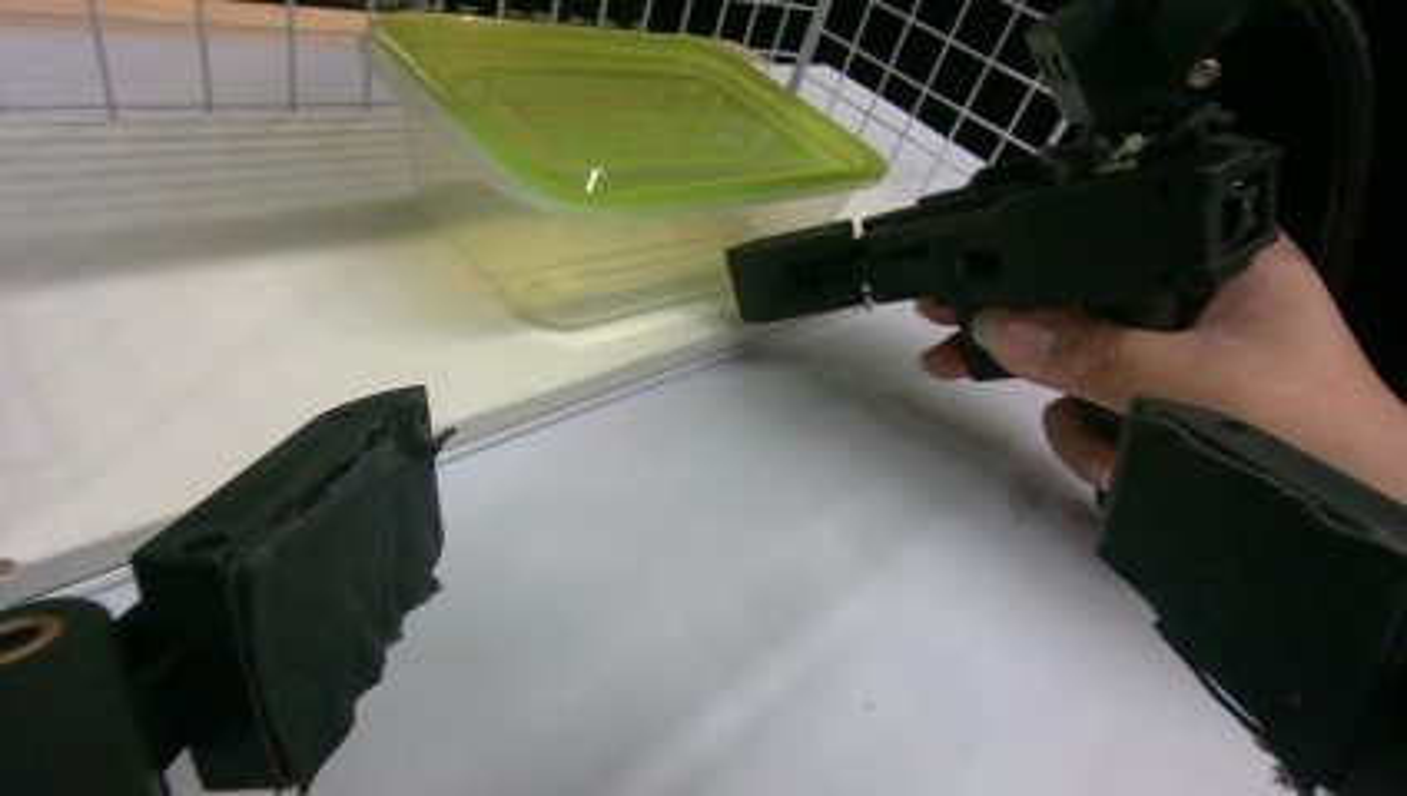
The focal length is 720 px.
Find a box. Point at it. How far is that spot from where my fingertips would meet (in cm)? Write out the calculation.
Where the fingertips would meet: at (765, 446), depth ≈ 11.4 cm
Box: at (555, 187), depth ≈ 17.8 cm
Forward = object depth - fingertip depth = 17.8 - 11.4 = 6.4 cm
Right of the fingertips ≈ -4.6 cm
Down from the fingertips ≈ -6.0 cm
Distance = sqrt(forward^2 + right^2 + down^2) = sqrt(6.4^2 + (-4.6)^2 + (-6.0)^2) = 9.9 cm
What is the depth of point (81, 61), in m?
0.236
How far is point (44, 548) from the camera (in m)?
0.124
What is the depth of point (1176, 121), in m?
0.175
